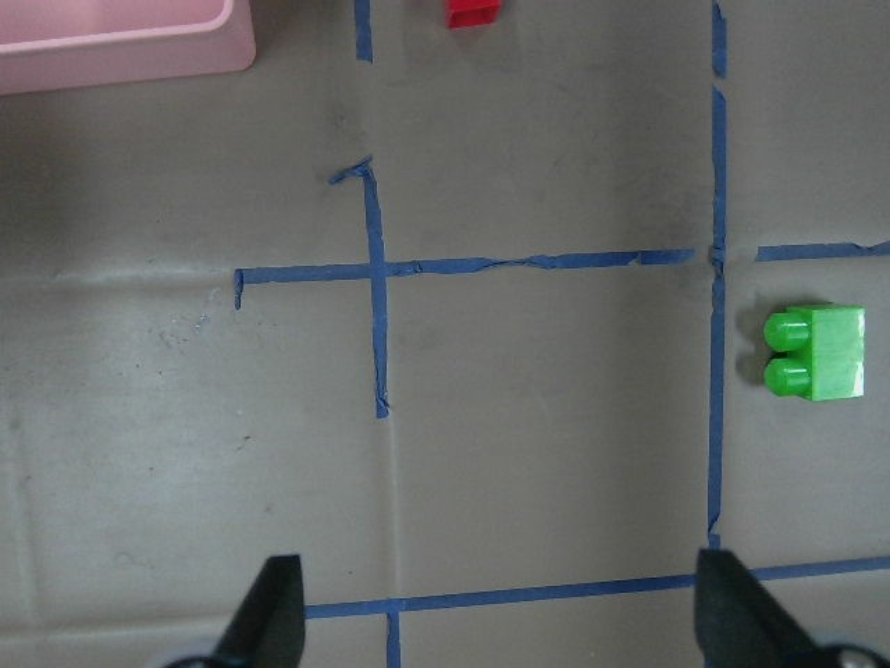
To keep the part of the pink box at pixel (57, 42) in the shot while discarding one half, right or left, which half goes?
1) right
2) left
1)

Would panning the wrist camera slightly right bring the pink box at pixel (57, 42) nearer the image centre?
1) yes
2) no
2)

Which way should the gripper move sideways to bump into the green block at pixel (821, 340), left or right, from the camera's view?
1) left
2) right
2)

